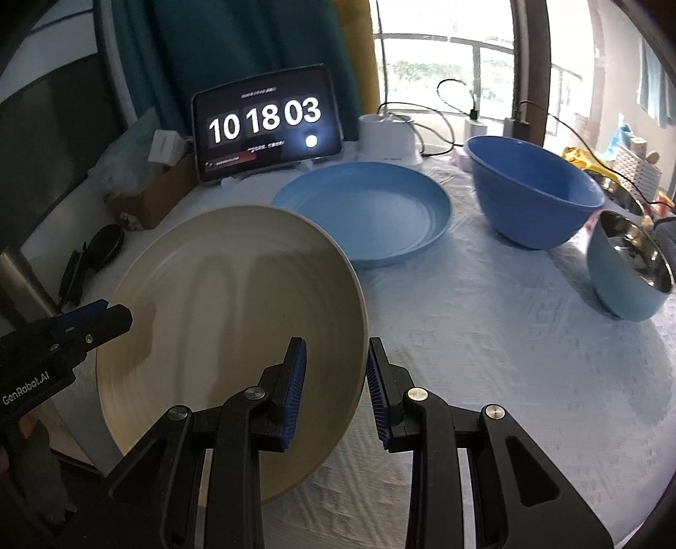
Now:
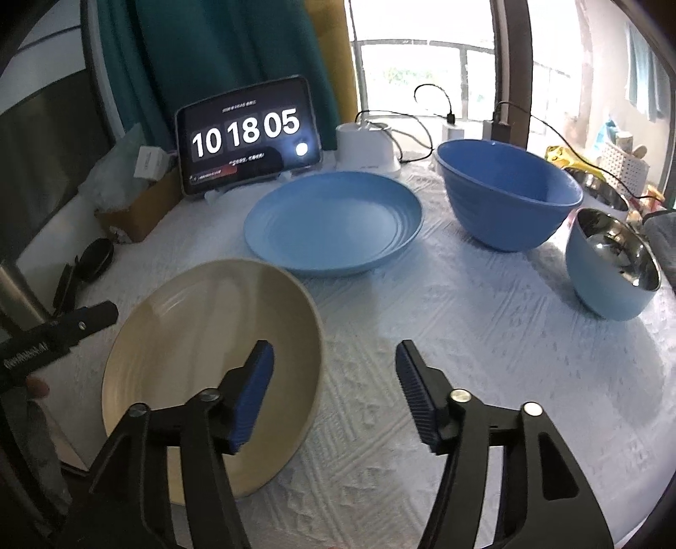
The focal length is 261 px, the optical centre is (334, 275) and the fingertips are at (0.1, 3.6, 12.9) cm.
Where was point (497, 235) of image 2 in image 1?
[524, 232]
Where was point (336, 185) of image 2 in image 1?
[362, 176]
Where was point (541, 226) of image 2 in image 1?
[564, 226]
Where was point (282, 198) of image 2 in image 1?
[305, 187]
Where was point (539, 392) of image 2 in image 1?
[564, 387]
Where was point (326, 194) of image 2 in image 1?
[352, 185]
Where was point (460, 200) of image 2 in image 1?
[491, 195]
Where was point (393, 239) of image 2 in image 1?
[422, 232]
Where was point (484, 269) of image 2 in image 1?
[510, 265]
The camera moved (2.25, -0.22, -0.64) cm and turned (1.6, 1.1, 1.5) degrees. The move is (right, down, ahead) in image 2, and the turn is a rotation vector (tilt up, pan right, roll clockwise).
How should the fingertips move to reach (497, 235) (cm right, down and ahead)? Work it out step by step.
In image 1: (524, 232)
Lens distortion: too large to triangulate
Depth ≈ 20.1 cm
Right of the camera ≈ 14.9 cm
Down from the camera ≈ -3.7 cm
From the fingertips = (right, down, depth) - fingertips = (14.9, -3.7, 20.1) - (0.1, 3.6, 12.9) = (14.8, -7.3, 7.2) cm
Between the fingers? no
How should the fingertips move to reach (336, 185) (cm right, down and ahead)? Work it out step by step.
In image 1: (362, 176)
Lens distortion: small
With the camera's turn undone = (362, 176) rotated by (-1.6, -1.1, -1.5) degrees = (354, 184)
Parallax in x = 354 - 336 = 18 px
Pixels from centre = 354 - 334 = 20 px
Depth = (focal length × move right - pixels from centre × move ahead) / parallax = (261 × 2.25 - 20 × (-0.64)) / 18 = (587.25 - (-12.8)) / 18 = 600.05 / 18 = 33.3 cm
Right of the camera ≈ 0.3 cm
Down from the camera ≈ -12.0 cm
From the fingertips = (right, down, depth) - fingertips = (0.3, -12.0, 33.3) - (0.1, 3.6, 12.9) = (0.2, -15.6, 20.4) cm
Between the fingers? no
